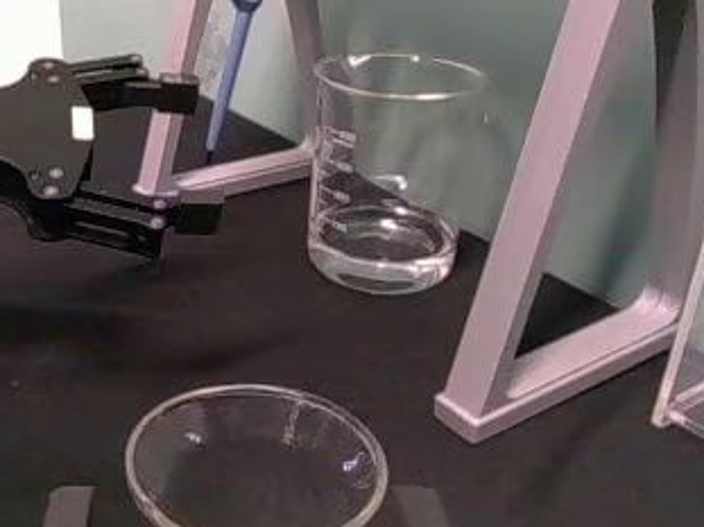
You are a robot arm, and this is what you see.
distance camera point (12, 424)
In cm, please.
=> ~37.4 centimetres.
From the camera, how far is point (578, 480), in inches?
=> ~15.2 inches.
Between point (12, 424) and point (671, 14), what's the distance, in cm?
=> ~32.8 centimetres.
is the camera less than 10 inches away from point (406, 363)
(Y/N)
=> N.
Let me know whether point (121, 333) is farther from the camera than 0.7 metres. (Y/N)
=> N.
